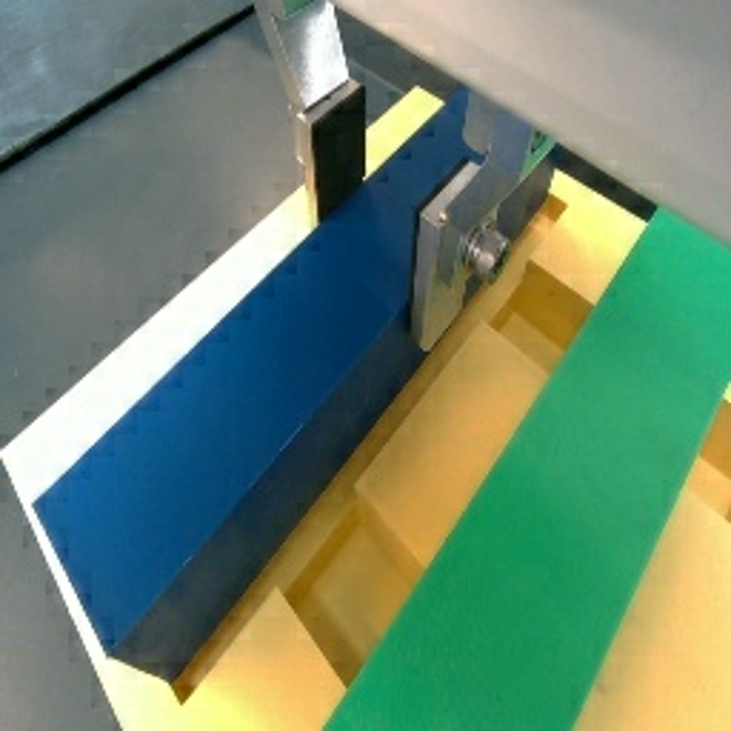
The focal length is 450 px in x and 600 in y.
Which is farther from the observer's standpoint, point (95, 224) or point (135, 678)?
point (95, 224)

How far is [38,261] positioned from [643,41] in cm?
32.2

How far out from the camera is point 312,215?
6.23 inches

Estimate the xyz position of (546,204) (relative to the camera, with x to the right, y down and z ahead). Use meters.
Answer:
(0.086, -0.055, 0.202)

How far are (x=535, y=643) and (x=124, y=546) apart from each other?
96mm

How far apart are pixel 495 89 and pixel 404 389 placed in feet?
0.334

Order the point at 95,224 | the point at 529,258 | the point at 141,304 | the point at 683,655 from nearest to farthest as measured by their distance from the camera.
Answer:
the point at 683,655 < the point at 529,258 < the point at 141,304 < the point at 95,224

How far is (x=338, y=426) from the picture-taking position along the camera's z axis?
0.451 feet

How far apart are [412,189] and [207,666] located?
5.27 inches

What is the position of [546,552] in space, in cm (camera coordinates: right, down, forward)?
(4.4, 3.2, 10.2)

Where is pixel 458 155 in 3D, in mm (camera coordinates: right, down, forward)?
(38, -59, 167)

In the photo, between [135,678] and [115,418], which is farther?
[115,418]

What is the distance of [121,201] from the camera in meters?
0.297

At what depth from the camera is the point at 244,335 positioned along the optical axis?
134 mm

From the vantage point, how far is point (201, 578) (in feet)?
0.377

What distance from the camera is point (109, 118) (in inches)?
13.50

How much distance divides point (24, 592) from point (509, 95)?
226 millimetres

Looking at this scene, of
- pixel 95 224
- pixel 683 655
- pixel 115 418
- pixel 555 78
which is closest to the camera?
pixel 555 78

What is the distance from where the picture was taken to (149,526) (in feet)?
0.361

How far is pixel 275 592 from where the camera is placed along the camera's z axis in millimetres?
130

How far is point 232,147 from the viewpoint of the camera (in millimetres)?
317

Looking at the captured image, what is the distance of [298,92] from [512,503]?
10.7 cm

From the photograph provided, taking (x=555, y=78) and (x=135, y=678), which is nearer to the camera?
(x=555, y=78)
